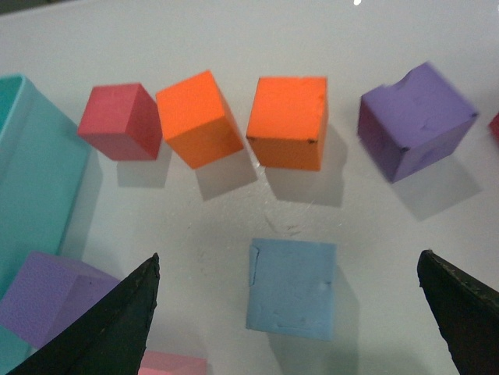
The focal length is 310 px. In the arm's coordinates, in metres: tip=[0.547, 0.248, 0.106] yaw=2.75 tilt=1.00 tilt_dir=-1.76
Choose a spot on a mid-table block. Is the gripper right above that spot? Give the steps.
Mid-table block: pixel (292, 288)
Going straight down, the gripper lands at: (310, 299)
Gap right in the image ≈ -0.012 m
Gap up in the image ≈ 0.007 m
Image right, in the arm's axes = (cos(yaw), sin(yaw)) = (cos(2.75), sin(2.75)) = (-0.924, 0.382)
Image up, in the arm's axes = (-sin(yaw), cos(yaw)) = (-0.382, -0.924)
Move = gap right × image right + gap up × image up = -0.012 × (-0.924, 0.382) + 0.007 × (-0.382, -0.924) = (0.008, -0.011) m
Goal = tip + move = (0.547, 0.248) + (0.008, -0.011) = (0.555, 0.237) m
Length of the move = √(0.008² + (-0.011)²) = 0.014 m
Lined up (within 0.02 m)? 0.014 < 0.02, so yes
